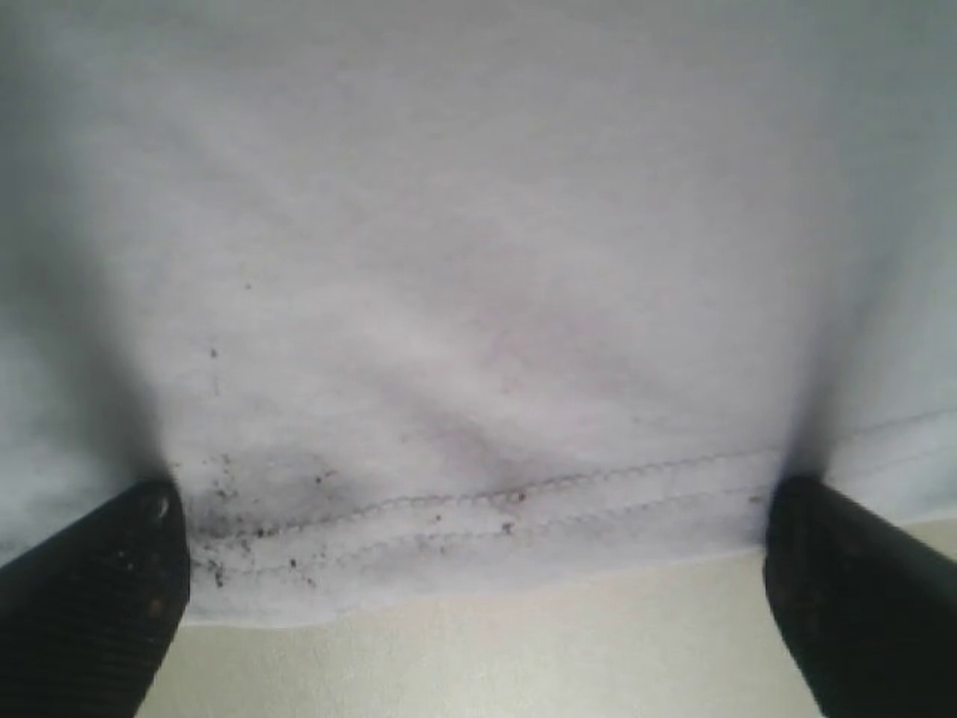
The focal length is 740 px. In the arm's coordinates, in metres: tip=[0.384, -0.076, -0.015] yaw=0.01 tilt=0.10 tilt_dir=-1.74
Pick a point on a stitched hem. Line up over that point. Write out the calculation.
Stitched hem: at (494, 516)
Going straight down, the gripper lands at: (485, 532)
Offset right in the picture ≈ 0.002 m
Offset up in the picture ≈ 0.002 m
Picture right, in the arm's axes = (cos(yaw), sin(yaw)) = (cos(0.01), sin(0.01)) = (1.000, 0.010)
Picture up, in the arm's axes = (-sin(yaw), cos(yaw)) = (-0.010, 1.000)
Move = offset right × picture right + offset up × picture up = 0.002 × (1.000, 0.010) + 0.002 × (-0.010, 1.000) = (0.002, 0.002) m
New position = tip + move = (0.384, -0.076) + (0.002, 0.002) = (0.386, -0.074) m
Length of the move = √(0.002² + 0.002²) = 0.003 m
Already lined up (within 0.02 m)? 0.003 < 0.02, so yes
